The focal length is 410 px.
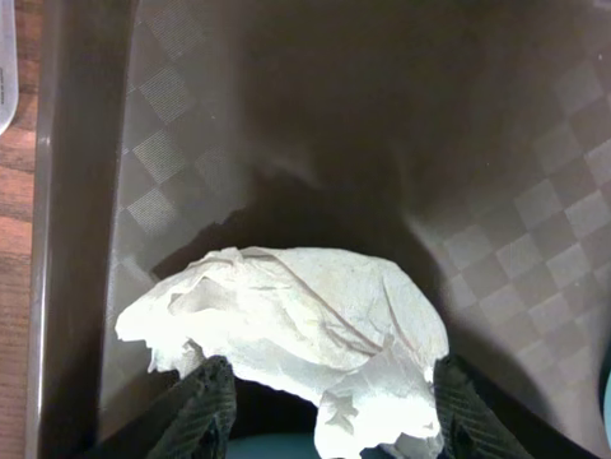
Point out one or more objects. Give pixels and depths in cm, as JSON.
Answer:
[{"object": "brown serving tray", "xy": [518, 140], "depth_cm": 12.1}, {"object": "crumpled white napkin", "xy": [301, 318], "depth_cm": 10.2}]

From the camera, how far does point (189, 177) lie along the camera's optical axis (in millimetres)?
127

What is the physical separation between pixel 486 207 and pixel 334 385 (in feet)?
0.238

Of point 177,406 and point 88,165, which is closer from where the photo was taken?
point 177,406

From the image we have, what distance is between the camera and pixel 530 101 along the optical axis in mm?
118

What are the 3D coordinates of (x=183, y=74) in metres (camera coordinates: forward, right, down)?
(0.119, -0.034, -0.044)

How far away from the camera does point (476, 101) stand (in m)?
0.118

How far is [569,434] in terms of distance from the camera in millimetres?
148

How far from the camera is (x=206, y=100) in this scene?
0.121 metres

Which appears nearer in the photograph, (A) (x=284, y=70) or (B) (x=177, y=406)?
(B) (x=177, y=406)

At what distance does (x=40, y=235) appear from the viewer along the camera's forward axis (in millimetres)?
116

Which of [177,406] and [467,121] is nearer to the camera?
[177,406]

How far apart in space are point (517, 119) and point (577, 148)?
22 millimetres

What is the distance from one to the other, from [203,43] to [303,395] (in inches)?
3.84

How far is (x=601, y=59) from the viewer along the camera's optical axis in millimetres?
114

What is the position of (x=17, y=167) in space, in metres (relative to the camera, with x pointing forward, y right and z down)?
(0.129, -0.087, -0.019)

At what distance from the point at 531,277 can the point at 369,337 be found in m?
0.067

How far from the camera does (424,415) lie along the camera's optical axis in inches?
3.64
